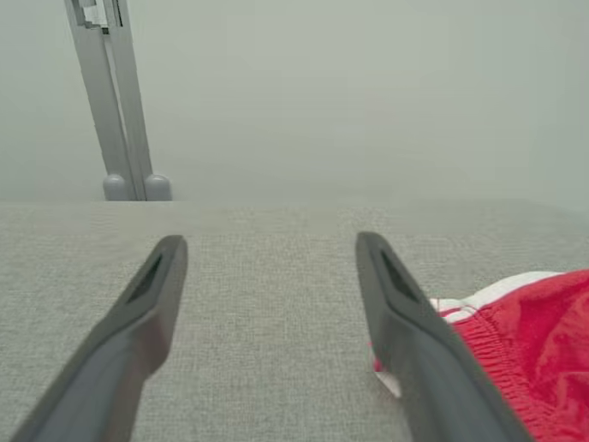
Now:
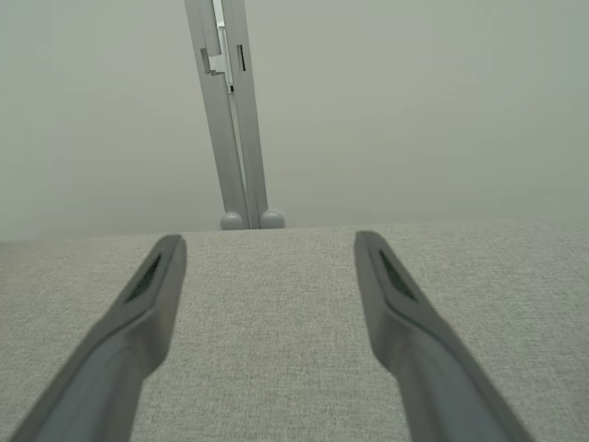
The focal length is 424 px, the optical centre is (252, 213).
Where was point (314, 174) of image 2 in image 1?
[198, 139]
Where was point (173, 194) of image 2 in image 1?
[48, 152]
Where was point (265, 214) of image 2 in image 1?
[150, 178]
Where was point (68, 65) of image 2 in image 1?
out of view
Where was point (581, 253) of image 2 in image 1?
[400, 237]
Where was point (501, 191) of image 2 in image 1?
[371, 164]
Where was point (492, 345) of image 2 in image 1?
[295, 328]
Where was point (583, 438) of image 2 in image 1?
[346, 415]
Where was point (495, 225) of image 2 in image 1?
[337, 206]
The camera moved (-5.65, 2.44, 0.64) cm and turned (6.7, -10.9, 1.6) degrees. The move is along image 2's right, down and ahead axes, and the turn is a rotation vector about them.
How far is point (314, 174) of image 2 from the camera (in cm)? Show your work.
In image 1: (198, 139)
Lens distortion: small
Without the rotation = (198, 139) rotated by (-6.7, 10.9, -1.6) degrees = (278, 190)
Parallax in x = 278 − 314 = -36 px
Pixels from centre = 278 − 252 = 26 px
Depth = (focal length × move right − pixels from centre × move ahead) ÷ parallax = (424 × (-5.65) − 26 × 0.64) ÷ (-36) = (-2395.6 − 16.64) ÷ (-36) = -2412.24 ÷ (-36) = 67.0 cm
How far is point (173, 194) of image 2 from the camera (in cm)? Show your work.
In image 1: (48, 152)
Lens distortion: small
Without the rotation = (48, 152) rotated by (-6.7, 10.9, -1.6) degrees = (141, 209)
Parallax in x = 141 − 173 = -32 px
Pixels from centre = 141 − 252 = -111 px
Depth = (focal length × move right − pixels from centre × move ahead) ÷ parallax = (424 × (-5.65) − (-111) × 0.64) ÷ (-32) = (-2395.6 − (-71.04)) ÷ (-32) = -2324.56 ÷ (-32) = 72.6 cm
